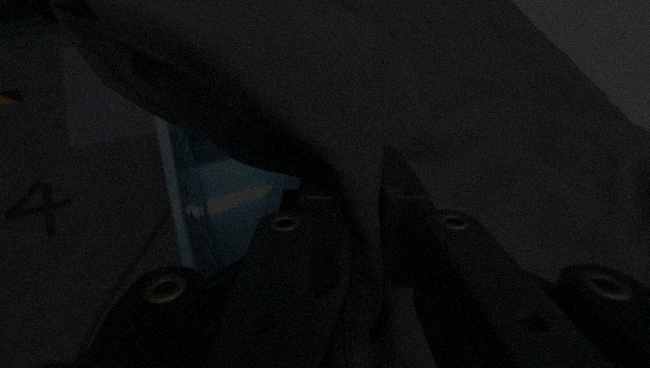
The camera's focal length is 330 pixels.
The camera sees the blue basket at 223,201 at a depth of 0.243 metres.
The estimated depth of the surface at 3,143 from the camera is 0.869 metres.
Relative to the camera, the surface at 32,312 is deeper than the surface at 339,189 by 0.639 metres.
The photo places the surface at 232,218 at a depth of 0.239 metres.
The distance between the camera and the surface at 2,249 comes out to 0.767 metres.
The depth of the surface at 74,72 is 1.000 metres.
